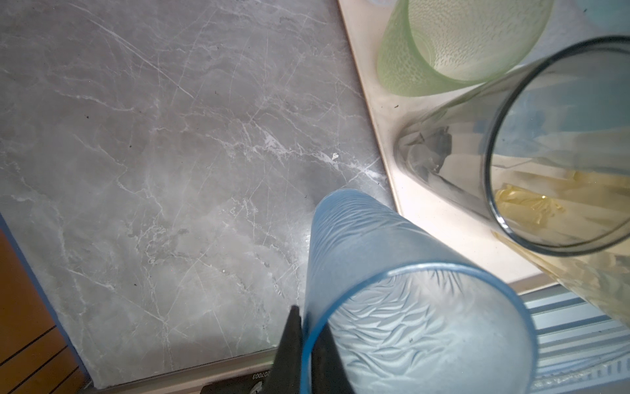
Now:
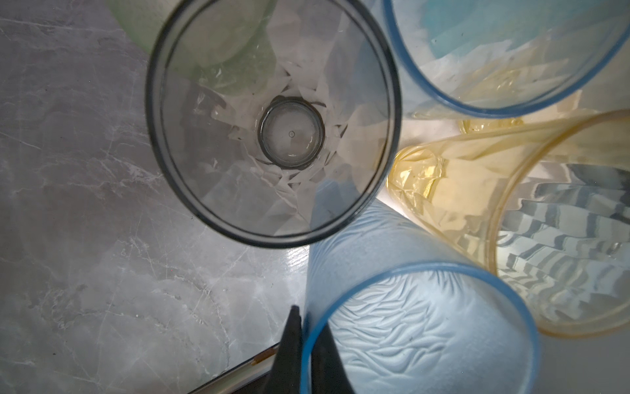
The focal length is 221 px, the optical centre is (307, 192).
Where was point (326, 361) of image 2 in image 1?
on the gripper
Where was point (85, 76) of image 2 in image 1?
[256, 45]
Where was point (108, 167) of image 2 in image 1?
[247, 131]
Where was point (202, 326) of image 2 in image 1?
[279, 297]
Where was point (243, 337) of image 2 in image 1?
hidden
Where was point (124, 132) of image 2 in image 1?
[273, 104]
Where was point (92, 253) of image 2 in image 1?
[204, 203]
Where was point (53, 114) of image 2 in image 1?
[216, 70]
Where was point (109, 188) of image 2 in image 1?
[241, 150]
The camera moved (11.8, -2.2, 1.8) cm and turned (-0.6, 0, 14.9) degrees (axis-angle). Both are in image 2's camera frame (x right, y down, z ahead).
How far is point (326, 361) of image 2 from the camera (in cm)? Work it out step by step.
Same point in image 1: it moves with the camera, so can't triangulate
Depth ≈ 6.5 cm
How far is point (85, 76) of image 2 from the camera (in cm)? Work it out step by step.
Same point in image 1: (256, 45)
Lens distortion: small, but non-square pixels can throw off triangulation
Depth ≈ 19.9 cm
